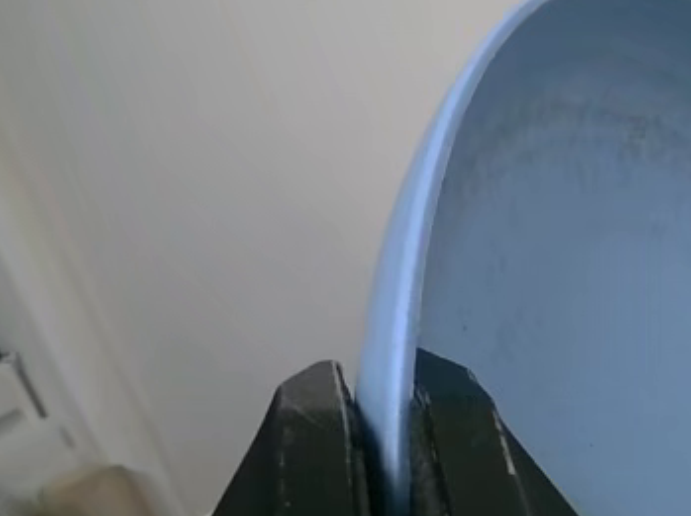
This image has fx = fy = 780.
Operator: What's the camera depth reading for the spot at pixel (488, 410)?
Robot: 7.5cm
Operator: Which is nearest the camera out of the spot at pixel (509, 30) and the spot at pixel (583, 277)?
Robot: the spot at pixel (509, 30)
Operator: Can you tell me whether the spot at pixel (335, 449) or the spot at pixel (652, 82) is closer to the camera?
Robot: the spot at pixel (335, 449)
